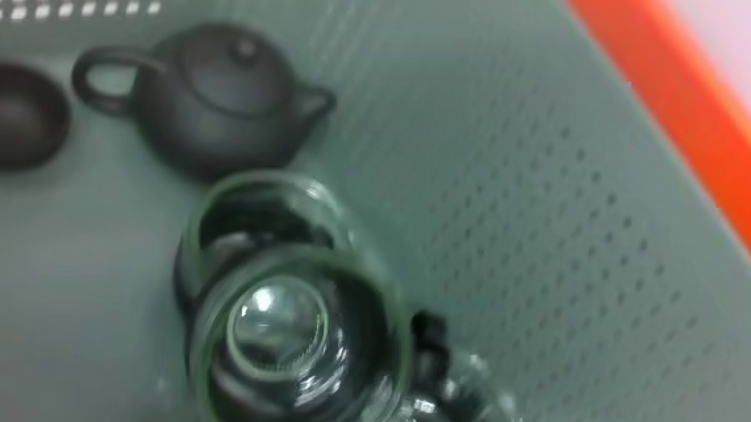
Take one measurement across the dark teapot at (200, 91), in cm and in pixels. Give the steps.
Real size ≈ 6.9 cm
Edges: (157, 151), (245, 29)
Size in pixels = √((245 − 157)² + (151 − 29)²) = 150 px
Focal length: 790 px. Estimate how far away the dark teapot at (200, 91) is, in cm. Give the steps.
Depth = focal length × real size / size in pixels = 790 × 6.9 / 150 = 36.3 cm
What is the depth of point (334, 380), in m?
0.29
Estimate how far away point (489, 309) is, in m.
0.35
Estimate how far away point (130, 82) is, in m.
0.37
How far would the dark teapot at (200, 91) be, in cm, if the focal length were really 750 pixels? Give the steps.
Depth = focal length × real size / size in pixels = 750 × 6.9 / 150 = 34.5 cm
